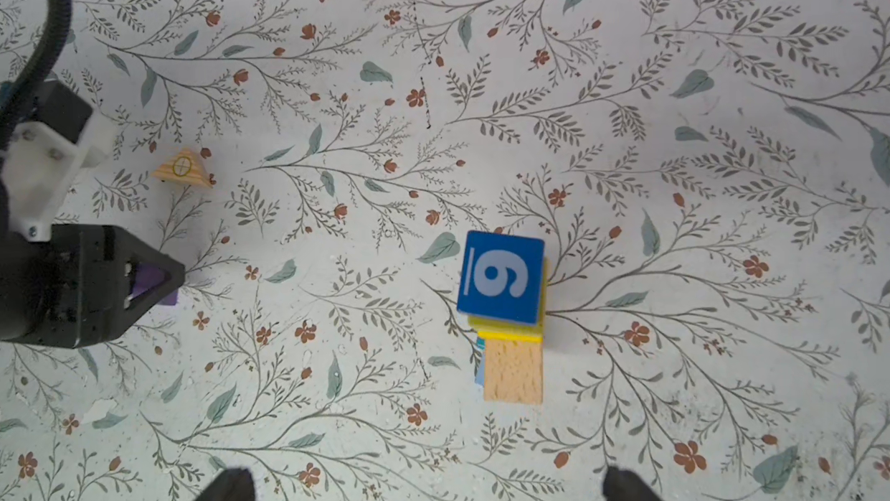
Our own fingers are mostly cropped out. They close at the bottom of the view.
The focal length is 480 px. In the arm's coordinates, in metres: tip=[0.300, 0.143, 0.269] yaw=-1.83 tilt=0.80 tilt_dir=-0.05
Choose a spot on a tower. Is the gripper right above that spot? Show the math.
Tower: pixel (503, 283)
Spot straight below the gripper: (502, 417)
Gap right in the picture ≈ 0.014 m
Gap up in the picture ≈ 0.054 m
Picture right, in the arm's axes = (cos(yaw), sin(yaw)) = (cos(-1.83), sin(-1.83)) = (-0.256, -0.967)
Picture up, in the arm's axes = (-sin(yaw), cos(yaw)) = (0.967, -0.256)
Move = gap right · picture right + gap up · picture up = 0.014 · (-0.256, -0.967) + 0.054 · (0.967, -0.256) = (0.049, -0.027) m
Goal = tip + move = (0.300, 0.143) + (0.049, -0.027) = (0.349, 0.116) m
Length of the move = √(0.049² + (-0.027)²) = 0.056 m
Lined up (within 0.02 m)? 0.056 ≥ 0.02, so no
